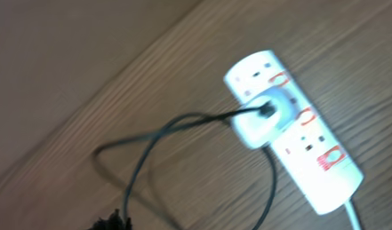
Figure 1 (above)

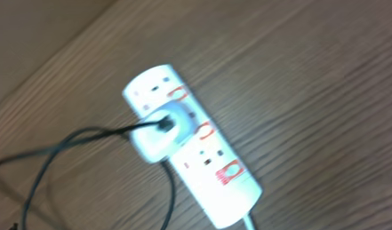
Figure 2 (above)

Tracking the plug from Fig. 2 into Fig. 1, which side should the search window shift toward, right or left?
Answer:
right
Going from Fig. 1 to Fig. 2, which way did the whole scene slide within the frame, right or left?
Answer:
left
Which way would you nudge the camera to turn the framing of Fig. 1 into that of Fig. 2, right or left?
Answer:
right
